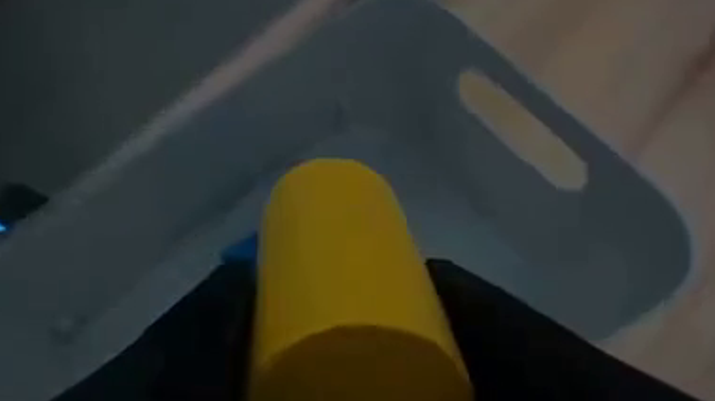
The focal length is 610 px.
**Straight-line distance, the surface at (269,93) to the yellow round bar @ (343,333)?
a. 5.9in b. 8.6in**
a

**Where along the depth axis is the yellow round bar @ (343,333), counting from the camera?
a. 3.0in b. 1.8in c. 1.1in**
a

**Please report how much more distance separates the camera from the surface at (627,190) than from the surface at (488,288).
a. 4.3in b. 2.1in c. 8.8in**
a

